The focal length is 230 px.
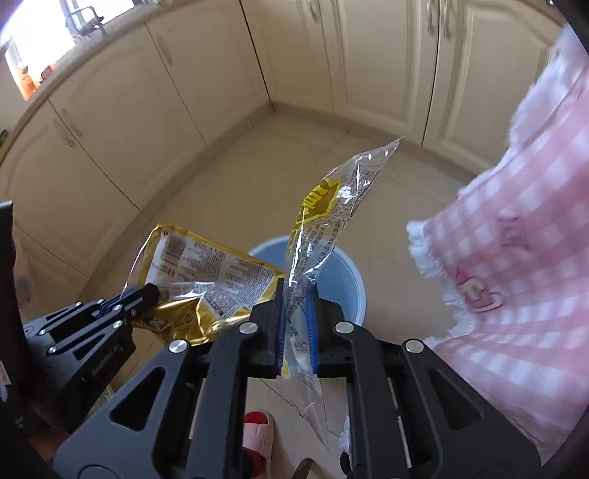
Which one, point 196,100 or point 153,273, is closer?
point 153,273

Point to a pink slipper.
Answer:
(258, 435)

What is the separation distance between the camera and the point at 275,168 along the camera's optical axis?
925 millimetres

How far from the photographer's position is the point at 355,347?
6.8 centimetres

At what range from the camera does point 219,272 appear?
195 mm

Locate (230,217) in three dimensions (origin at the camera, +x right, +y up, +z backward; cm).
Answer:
(-24.5, 3.4, -82.8)

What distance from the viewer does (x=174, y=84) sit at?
0.676 metres

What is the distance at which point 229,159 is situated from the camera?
1.023 m

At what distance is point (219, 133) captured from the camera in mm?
989

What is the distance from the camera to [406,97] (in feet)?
2.042

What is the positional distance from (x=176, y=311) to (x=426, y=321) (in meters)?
0.606

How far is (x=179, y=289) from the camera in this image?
180mm

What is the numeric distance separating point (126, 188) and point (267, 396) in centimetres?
91.5

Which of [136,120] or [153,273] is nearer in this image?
[153,273]

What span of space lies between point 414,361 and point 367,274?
0.598m

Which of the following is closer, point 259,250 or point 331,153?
point 259,250

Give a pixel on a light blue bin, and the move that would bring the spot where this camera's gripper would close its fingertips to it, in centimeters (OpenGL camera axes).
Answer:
(342,280), offset (8.9, -6.6, -29.4)

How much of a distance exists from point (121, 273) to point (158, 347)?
0.429 m

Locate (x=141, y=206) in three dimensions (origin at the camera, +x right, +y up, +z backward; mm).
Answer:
(-686, 91, -842)
